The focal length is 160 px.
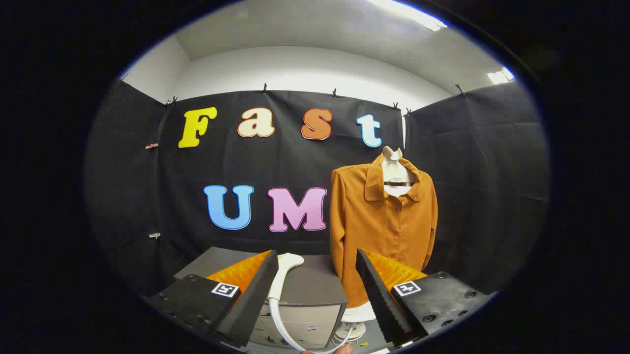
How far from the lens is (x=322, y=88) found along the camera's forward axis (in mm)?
1026

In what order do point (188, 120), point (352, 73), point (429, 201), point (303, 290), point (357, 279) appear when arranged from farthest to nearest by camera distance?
point (352, 73) > point (188, 120) > point (429, 201) > point (357, 279) > point (303, 290)

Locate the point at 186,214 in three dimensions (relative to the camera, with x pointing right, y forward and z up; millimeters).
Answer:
(-858, 767, -231)

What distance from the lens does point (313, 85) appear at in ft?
3.311

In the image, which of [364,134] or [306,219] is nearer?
[306,219]

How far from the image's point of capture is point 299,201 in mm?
973

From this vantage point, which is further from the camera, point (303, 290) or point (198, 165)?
point (198, 165)

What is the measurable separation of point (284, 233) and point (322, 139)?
28.72 inches

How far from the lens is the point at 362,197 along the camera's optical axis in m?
0.466

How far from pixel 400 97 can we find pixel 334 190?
1457 millimetres

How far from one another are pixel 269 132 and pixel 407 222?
91.5 cm

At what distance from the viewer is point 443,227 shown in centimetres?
72.0

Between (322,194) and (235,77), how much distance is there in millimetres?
1222

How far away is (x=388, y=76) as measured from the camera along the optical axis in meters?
1.199

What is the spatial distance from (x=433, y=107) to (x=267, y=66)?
1.345m

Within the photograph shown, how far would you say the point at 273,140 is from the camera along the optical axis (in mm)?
931

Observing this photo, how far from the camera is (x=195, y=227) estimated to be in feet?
2.586

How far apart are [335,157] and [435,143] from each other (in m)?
0.735

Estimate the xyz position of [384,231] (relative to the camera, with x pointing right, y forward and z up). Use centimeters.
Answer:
(21.2, 46.3, -17.4)

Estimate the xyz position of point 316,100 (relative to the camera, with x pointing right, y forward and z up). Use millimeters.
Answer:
(-14, 1000, 675)

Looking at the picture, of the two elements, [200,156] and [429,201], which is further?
[200,156]

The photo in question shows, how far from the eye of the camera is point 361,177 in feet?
1.574

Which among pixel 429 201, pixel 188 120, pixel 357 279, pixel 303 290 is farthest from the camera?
pixel 188 120
